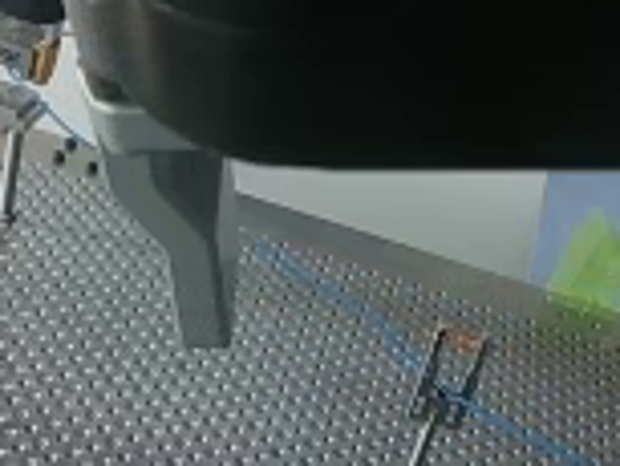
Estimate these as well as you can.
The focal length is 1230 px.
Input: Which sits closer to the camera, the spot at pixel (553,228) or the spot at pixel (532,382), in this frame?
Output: The spot at pixel (532,382).
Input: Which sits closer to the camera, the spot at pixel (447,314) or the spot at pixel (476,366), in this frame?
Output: The spot at pixel (476,366).
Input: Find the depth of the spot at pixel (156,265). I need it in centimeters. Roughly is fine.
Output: Approx. 96 cm.
